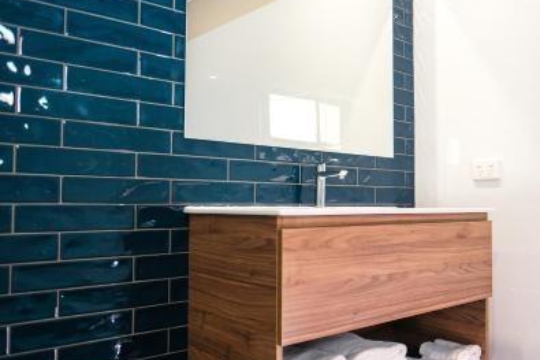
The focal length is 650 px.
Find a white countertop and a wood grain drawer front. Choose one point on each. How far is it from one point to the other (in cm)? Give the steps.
White countertop: pixel (321, 211), depth ≈ 174.1 cm
Wood grain drawer front: pixel (379, 273), depth ≈ 189.7 cm
Difference in the image plane ≈ 24.6 cm
Depth difference = 189.7 − 174.1 = 15.6 cm
Straight-line distance = √(difference in the image plane² + depth difference²) = √(24.6² + 15.6²) = 29.1 cm
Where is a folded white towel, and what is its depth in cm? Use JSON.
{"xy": [367, 357], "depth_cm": 199.9}
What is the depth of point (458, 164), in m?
2.69
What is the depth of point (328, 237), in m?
1.76
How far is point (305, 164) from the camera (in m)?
2.37
